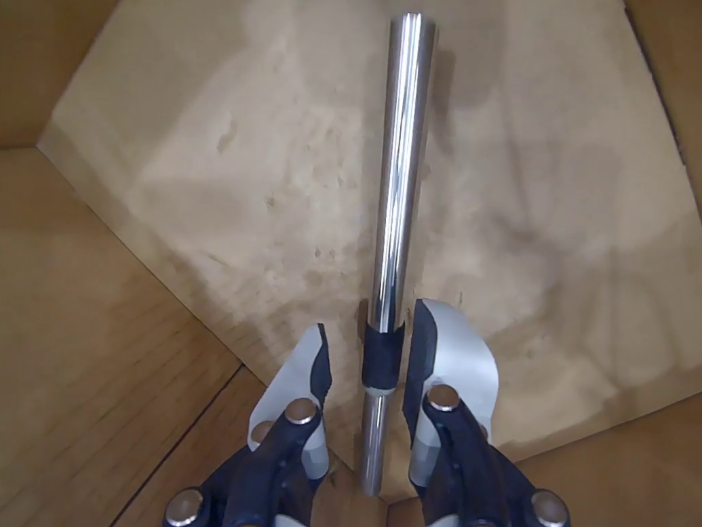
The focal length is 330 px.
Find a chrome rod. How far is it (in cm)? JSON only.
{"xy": [401, 157], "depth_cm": 11.1}
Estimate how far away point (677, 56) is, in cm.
9.4
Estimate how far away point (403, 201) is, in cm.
11.8
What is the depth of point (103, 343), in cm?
13.1
